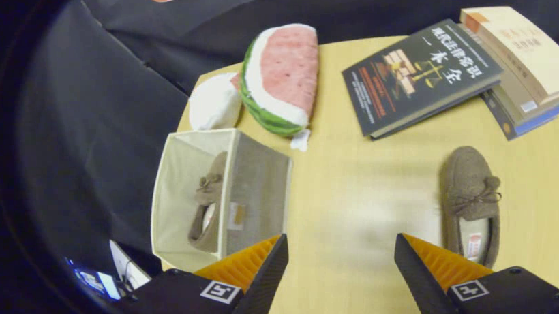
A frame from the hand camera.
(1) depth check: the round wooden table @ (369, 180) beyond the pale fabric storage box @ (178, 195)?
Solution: no
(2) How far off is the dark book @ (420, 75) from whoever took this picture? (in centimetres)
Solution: roughly 28.2 cm
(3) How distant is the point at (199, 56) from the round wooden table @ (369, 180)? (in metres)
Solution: roughly 0.802 m
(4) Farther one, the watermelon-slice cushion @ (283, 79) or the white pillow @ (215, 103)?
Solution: the white pillow
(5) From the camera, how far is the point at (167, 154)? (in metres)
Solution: roughly 0.394 m
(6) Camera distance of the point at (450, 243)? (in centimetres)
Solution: roughly 21.6 cm
